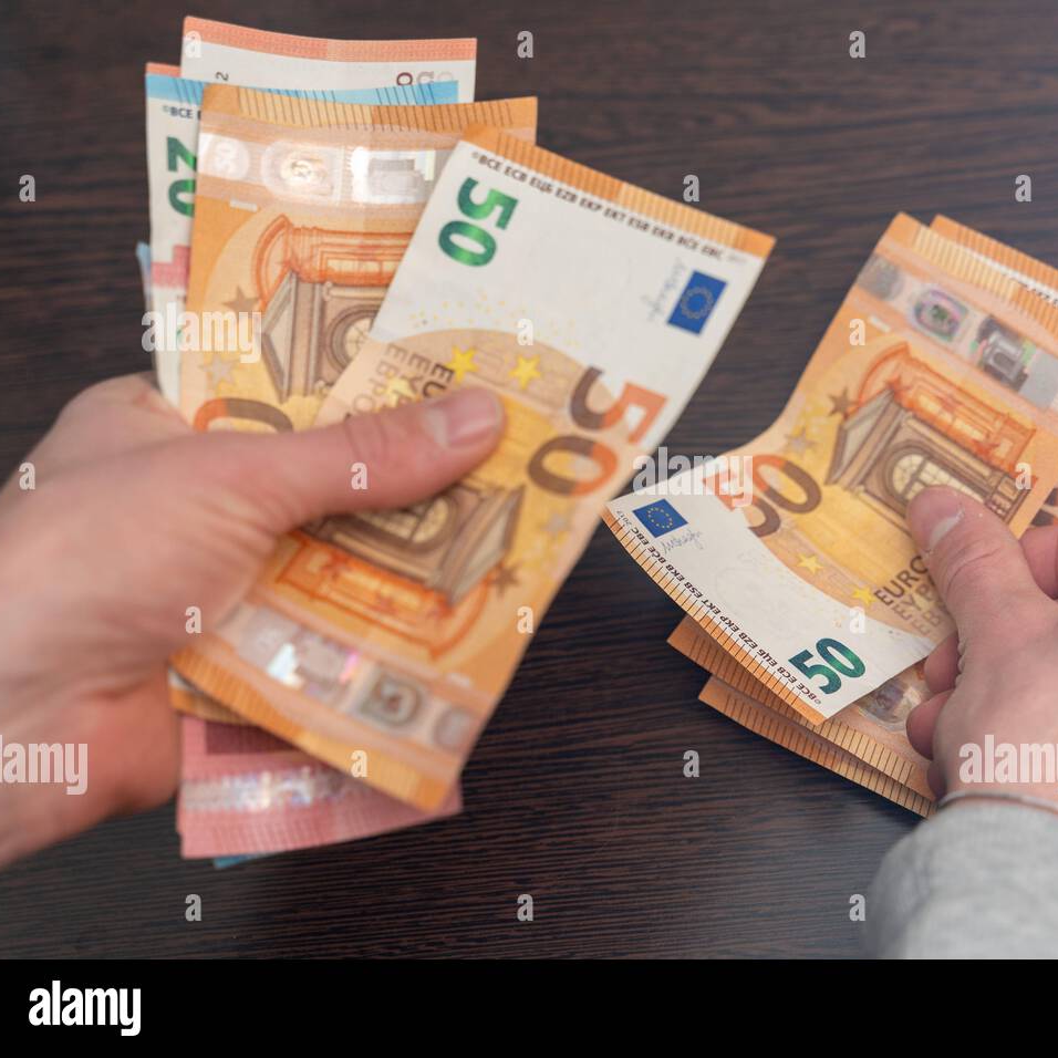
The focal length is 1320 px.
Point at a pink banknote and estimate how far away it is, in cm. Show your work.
Location: (273, 795)
Edges: (184, 784), (454, 812)
Span in pixels = √((454 - 184)² + (812 - 784)²) = 271 px
Actual span ≈ 6.2 cm
Distance = focal length · actual span / span in pixels = 1320 · 6.2 / 271 = 30.2 cm
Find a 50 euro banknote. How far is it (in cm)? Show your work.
Location: (530, 508)
Edges: (318, 756), (634, 192)
Span in pixels = √((634 - 318)² + (756 - 192)²) = 646 px
Actual span ≈ 14.8 cm
Distance = focal length · actual span / span in pixels = 1320 · 14.8 / 646 = 30.2 cm
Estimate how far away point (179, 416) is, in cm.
31.0
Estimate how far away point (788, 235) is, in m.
0.375
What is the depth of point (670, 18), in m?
0.395
